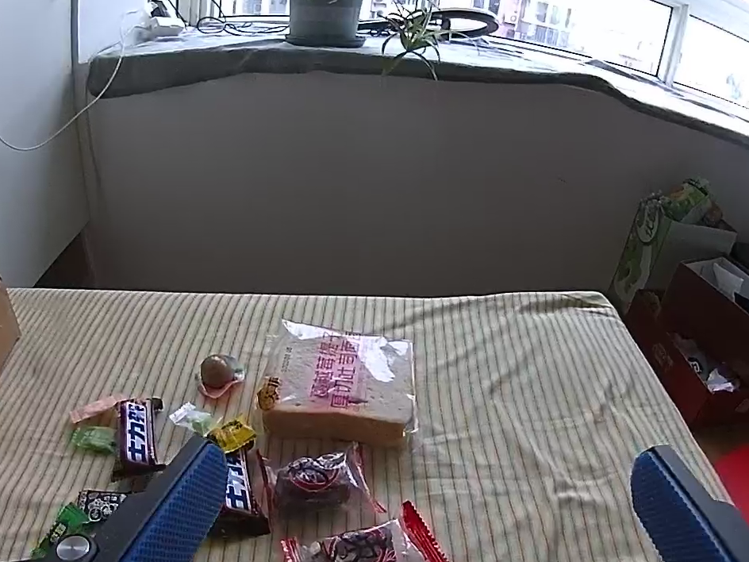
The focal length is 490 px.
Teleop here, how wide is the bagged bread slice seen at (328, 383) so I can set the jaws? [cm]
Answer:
about 10.5 cm
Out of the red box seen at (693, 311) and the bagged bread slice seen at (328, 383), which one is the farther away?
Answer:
the red box
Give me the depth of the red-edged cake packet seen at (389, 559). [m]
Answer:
about 0.237 m
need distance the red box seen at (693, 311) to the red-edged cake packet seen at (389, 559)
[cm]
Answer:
about 74.0 cm
